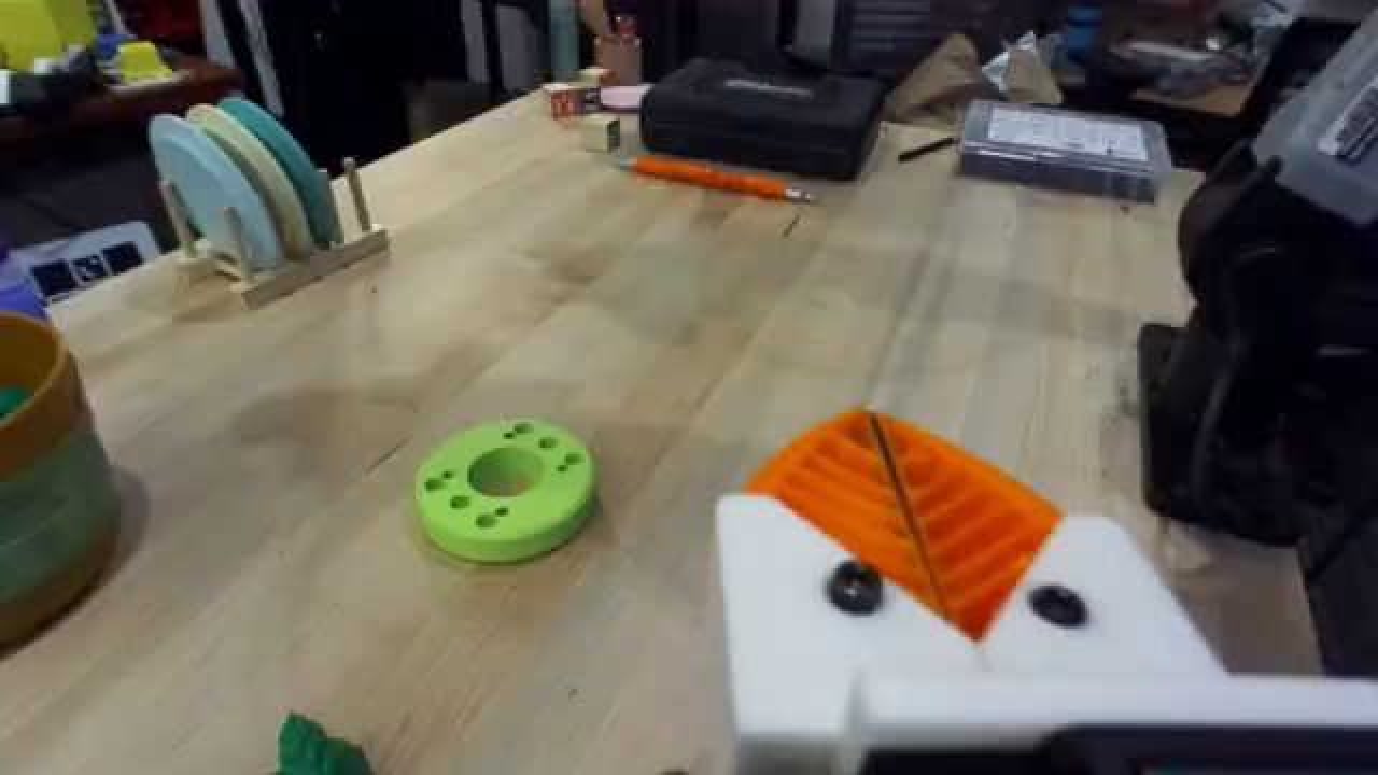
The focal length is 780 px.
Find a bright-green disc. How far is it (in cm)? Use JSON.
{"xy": [504, 481], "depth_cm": 41.0}
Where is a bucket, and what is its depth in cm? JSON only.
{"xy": [59, 502], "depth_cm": 31.9}
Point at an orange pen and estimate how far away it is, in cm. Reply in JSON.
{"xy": [677, 171], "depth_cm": 76.8}
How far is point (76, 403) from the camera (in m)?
0.33
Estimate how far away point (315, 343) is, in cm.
52.1
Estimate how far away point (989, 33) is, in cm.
163.8
